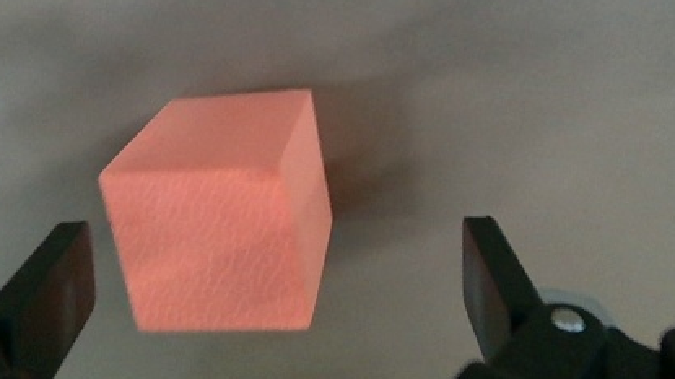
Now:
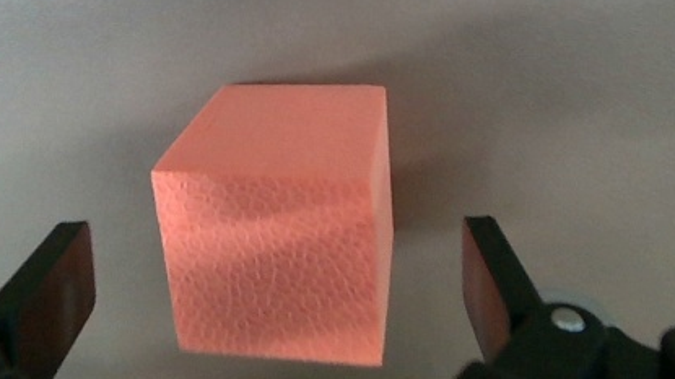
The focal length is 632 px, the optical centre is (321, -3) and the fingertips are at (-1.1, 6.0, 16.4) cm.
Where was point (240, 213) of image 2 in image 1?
[176, 205]
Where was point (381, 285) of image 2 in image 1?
[310, 261]
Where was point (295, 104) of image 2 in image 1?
[229, 111]
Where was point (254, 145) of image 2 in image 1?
[188, 147]
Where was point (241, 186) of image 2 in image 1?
[175, 181]
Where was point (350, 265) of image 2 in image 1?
[272, 242]
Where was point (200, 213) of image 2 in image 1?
[143, 209]
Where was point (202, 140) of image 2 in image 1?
[146, 146]
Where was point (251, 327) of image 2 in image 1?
[196, 305]
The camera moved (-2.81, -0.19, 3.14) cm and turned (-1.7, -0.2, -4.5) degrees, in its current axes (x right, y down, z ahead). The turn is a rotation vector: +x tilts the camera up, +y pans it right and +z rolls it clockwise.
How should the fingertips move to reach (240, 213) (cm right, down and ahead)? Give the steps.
Match in image 1: (176, 205)
Lens distortion: small
Corrected for the turn = (176, 205) rotated by (1.7, 0.2, 4.5) degrees = (165, 173)
Disparity in x = 165 - 240 = -75 px
Pixels from centre = 165 - 321 = -156 px
Depth = (focal length * move right - pixels from centre * move ahead) / disparity = (632 * (-2.81) - (-156) * 3.14) / (-75) = (-1775.92 - (-489.84)) / (-75) = -1286.08 / (-75) = 17.1 cm
Right of the camera = (x - centre x) * depth / focal length = (240 - 321) * 17.1 / 632 = -2.2 cm
Down from the camera = (y - centre y) * depth / focal length = (213 - (-3)) * 17.1 / 632 = 5.8 cm
Offset = (right, down, depth) - fingertips = (-2.2, 5.8, 17.1) - (-1.1, 6.0, 16.4) = (-1.1, -0.2, 0.7) cm
Would closing now pinch that exact spot? maybe
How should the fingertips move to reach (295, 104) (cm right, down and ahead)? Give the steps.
Match in image 1: (229, 111)
Lens distortion: small
Corrected for the turn = (229, 111) rotated by (1.7, 0.2, 4.5) degrees = (224, 84)
Disparity in x = 224 - 295 = -71 px
Pixels from centre = 224 - 321 = -97 px
Depth = (focal length * move right - pixels from centre * move ahead) / disparity = (632 * (-2.81) - (-97) * 3.14) / (-71) = (-1775.92 - (-304.58)) / (-71) = -1471.34 / (-71) = 20.7 cm
Right of the camera = (x - centre x) * depth / focal length = (295 - 321) * 20.7 / 632 = -0.9 cm
Down from the camera = (y - centre y) * depth / focal length = (104 - (-3)) * 20.7 / 632 = 3.5 cm
Offset = (right, down, depth) - fingertips = (-0.9, 3.5, 20.7) - (-1.1, 6.0, 16.4) = (0.2, -2.5, 4.3) cm
Would closing now pinch that exact spot? no
